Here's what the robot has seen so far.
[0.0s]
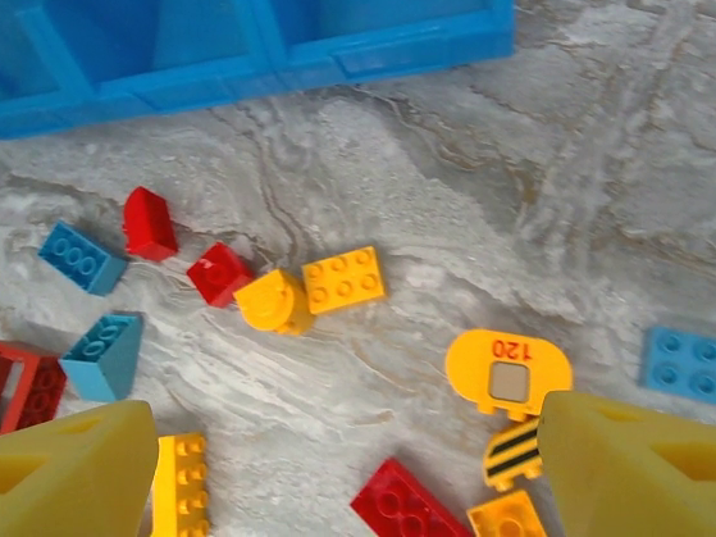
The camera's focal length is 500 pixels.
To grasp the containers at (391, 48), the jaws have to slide right.
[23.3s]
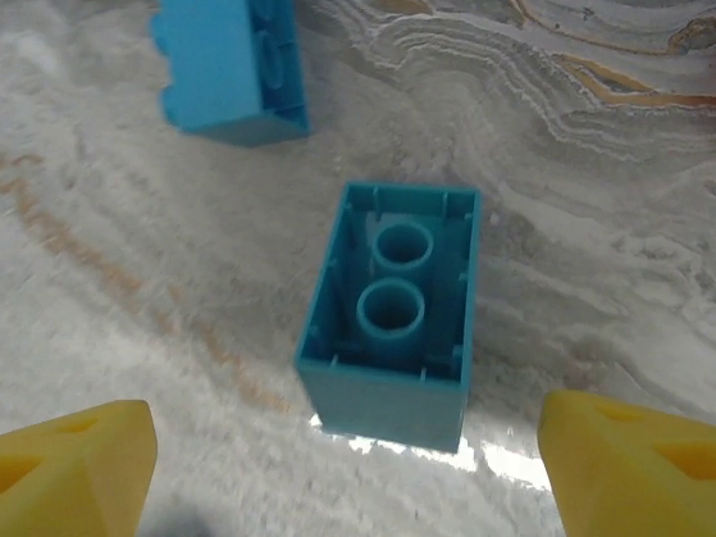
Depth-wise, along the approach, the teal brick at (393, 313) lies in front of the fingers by 2.0 centimetres.
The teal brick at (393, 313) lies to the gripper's right.
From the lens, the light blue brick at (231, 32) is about 9.9 centimetres away.
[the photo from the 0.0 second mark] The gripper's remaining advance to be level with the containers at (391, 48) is 26.1 centimetres.
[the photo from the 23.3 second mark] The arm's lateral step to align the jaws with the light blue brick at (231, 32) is 2.3 centimetres to the left.
